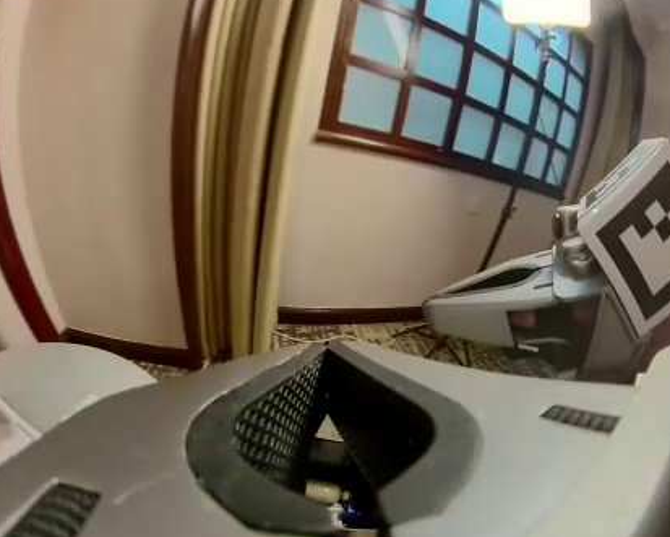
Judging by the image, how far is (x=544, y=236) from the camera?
4.921 feet

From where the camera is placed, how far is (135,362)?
2.797 feet

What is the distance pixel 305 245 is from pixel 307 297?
0.993ft

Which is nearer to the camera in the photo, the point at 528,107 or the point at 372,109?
the point at 372,109

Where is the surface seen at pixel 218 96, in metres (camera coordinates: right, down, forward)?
(-0.307, -0.437, 0.495)

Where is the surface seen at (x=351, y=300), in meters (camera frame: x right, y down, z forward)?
(0.086, 0.175, 1.323)

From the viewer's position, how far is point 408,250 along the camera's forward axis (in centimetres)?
121.9

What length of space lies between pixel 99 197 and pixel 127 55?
0.402 meters

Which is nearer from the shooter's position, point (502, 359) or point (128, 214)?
point (128, 214)

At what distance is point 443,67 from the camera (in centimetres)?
77.9

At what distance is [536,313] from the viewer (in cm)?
12.4

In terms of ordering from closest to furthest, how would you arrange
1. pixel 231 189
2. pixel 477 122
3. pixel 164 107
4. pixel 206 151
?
1. pixel 164 107
2. pixel 206 151
3. pixel 231 189
4. pixel 477 122

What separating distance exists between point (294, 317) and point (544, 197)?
68.72 inches

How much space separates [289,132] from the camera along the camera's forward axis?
1.793 ft

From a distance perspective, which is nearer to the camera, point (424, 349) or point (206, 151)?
point (206, 151)

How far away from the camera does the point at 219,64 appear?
44.4cm

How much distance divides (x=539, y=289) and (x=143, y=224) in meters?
0.838

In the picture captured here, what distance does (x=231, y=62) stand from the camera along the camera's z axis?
18.01 inches

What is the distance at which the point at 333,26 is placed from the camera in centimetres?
60.7

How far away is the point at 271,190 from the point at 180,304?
1.643ft

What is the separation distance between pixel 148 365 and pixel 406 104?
153.0 centimetres

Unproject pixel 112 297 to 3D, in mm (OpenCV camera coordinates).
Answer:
(-787, 142, 704)

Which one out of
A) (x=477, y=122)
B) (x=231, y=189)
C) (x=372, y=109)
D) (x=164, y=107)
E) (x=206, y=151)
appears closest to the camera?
(x=164, y=107)
